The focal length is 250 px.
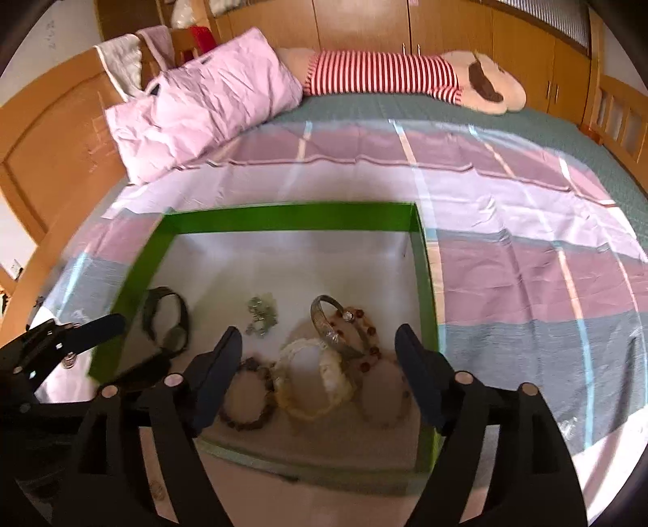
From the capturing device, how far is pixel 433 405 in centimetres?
6.7

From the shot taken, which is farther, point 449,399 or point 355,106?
point 355,106

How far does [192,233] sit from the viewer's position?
0.885ft

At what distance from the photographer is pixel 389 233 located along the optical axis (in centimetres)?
23.2

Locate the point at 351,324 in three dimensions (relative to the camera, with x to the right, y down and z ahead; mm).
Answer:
(28, 54, 218)

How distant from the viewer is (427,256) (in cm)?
16.7

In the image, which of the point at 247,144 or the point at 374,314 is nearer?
the point at 374,314

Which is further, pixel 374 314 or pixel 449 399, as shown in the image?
pixel 374 314

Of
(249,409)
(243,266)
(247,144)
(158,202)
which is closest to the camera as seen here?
(249,409)

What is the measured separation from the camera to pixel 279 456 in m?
0.15

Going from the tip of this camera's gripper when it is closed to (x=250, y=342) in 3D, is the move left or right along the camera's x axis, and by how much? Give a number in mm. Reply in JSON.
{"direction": "left", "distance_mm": 66}

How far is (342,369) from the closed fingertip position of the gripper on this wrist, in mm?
48

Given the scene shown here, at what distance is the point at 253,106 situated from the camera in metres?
0.53

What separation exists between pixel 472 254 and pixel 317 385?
0.21 meters

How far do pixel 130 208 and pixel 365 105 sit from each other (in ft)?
2.18

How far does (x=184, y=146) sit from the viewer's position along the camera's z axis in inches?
18.87

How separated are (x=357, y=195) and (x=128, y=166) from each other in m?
0.57

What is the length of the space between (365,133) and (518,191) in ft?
1.05

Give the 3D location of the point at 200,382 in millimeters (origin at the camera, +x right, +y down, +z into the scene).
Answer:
(-40, 39, 69)

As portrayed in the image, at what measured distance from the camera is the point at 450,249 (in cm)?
25.5

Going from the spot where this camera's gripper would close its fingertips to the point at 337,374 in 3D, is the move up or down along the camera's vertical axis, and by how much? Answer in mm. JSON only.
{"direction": "down", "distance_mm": 37}

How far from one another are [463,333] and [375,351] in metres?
0.08

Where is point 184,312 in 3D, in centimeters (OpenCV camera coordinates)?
(-13.7, 4.9, 22.4)

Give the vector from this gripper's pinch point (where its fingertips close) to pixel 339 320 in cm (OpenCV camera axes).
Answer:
(1.7, 1.4, 9.3)

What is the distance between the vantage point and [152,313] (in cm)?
18.2

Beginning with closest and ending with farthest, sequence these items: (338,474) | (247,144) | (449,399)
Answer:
1. (449,399)
2. (338,474)
3. (247,144)

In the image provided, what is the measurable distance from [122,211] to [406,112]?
72.9 centimetres
